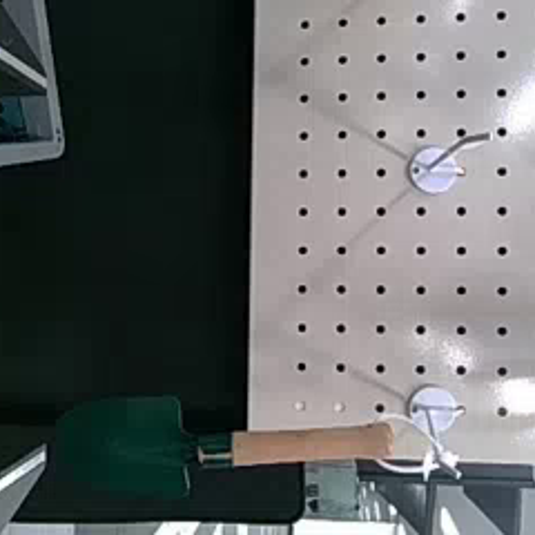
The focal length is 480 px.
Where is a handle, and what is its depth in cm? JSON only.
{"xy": [346, 442], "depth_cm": 26.3}
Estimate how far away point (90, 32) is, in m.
0.405
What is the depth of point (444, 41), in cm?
35.5
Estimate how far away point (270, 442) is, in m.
0.265
